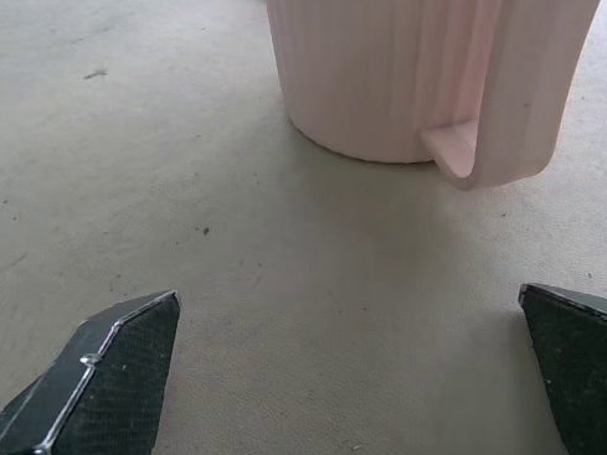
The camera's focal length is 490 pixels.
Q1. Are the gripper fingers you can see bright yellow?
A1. No, they're black.

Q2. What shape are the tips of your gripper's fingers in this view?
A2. They are angular and taper towards their ends.

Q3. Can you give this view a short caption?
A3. Pink mug on a pale surface

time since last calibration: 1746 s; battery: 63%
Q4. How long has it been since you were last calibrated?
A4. 1746 s

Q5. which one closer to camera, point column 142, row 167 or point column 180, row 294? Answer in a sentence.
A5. The nearer one is point column 180, row 294.

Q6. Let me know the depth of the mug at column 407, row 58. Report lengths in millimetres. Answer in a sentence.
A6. Its depth is about 113 mm.

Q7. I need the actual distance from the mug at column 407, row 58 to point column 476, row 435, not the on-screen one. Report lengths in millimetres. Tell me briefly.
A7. Somewhere around 81 mm.

